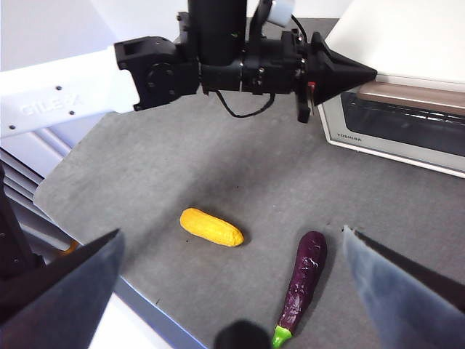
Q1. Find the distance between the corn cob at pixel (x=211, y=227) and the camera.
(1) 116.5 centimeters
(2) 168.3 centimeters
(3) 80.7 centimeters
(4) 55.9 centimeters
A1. 4

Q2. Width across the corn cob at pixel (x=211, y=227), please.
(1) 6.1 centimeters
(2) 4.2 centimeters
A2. 2

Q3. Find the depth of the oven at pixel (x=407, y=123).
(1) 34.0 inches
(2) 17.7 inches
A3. 2

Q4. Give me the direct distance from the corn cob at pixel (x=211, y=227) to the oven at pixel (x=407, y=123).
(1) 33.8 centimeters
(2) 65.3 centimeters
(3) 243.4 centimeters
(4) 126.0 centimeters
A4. 1

